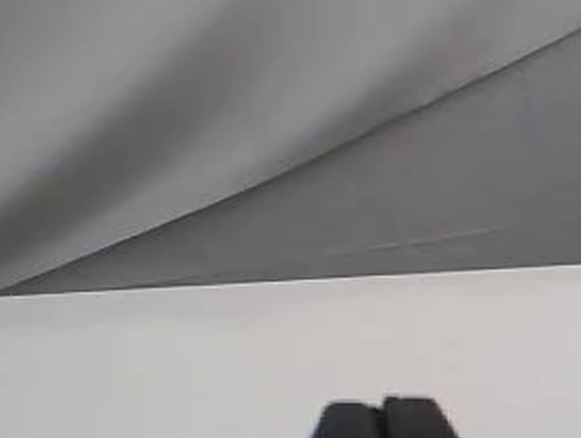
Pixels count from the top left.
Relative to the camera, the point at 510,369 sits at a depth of four hundred eighteen millimetres.
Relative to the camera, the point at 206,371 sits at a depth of four hundred sixty-one millimetres.
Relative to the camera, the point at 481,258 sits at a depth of seven hundred fifty-six millimetres.
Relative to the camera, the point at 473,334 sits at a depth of four hundred forty-nine millimetres.
